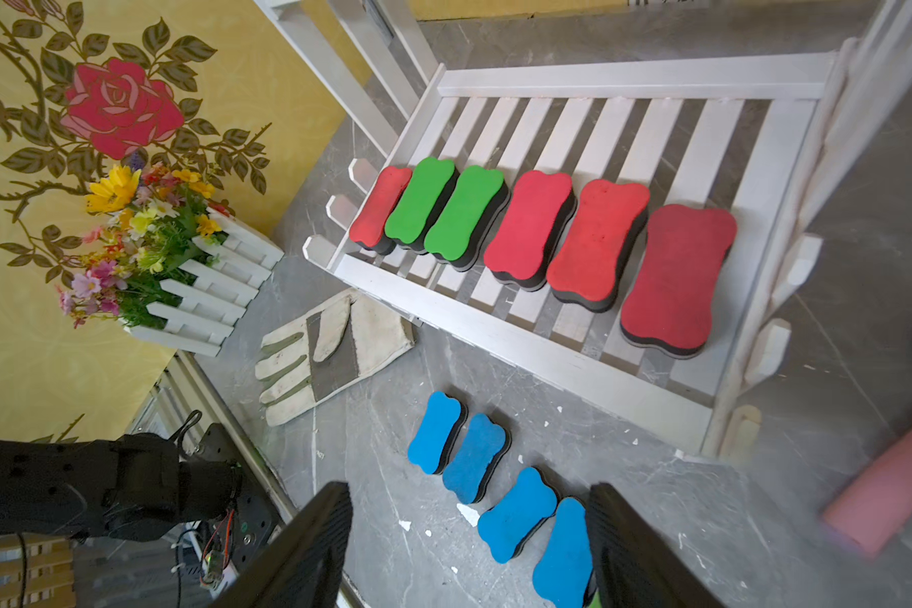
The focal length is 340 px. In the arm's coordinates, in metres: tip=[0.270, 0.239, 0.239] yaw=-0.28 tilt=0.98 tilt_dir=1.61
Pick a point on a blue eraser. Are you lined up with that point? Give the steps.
Blue eraser: pixel (510, 522)
Where the gripper would land if it went straight down: (582, 488)
Offset right in the picture ≈ -0.059 m
Offset up in the picture ≈ -0.024 m
Picture right, in the arm's axes = (cos(yaw), sin(yaw)) = (cos(-0.28), sin(-0.28)) = (0.961, -0.276)
Picture up, in the arm's axes = (-sin(yaw), cos(yaw)) = (0.276, 0.961)
Move = offset right · picture right + offset up · picture up = -0.059 · (0.961, -0.276) + (-0.024) · (0.276, 0.961) = (-0.063, -0.007) m
Goal = tip + move = (0.270, 0.239) + (-0.063, -0.007) = (0.207, 0.232) m
Distance to move = √((-0.063)² + (-0.007)²) = 0.063 m
Lined up (within 0.02 m)? 0.063 ≥ 0.02, so no
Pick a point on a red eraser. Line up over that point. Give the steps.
Red eraser: pixel (666, 315)
Where the gripper would land if it went straight down: (582, 488)
Offset right in the picture ≈ 0.070 m
Offset up in the picture ≈ 0.073 m
Picture right, in the arm's axes = (cos(yaw), sin(yaw)) = (cos(-0.28), sin(-0.28)) = (0.961, -0.276)
Picture up, in the arm's axes = (-sin(yaw), cos(yaw)) = (0.276, 0.961)
Move = offset right · picture right + offset up · picture up = 0.070 · (0.961, -0.276) + 0.073 · (0.276, 0.961) = (0.087, 0.051) m
Goal = tip + move = (0.270, 0.239) + (0.087, 0.051) = (0.357, 0.290) m
Distance to move = √(0.087² + 0.051²) = 0.101 m
Lined up to begin with (within 0.02 m)? 0.101 ≥ 0.02, so no
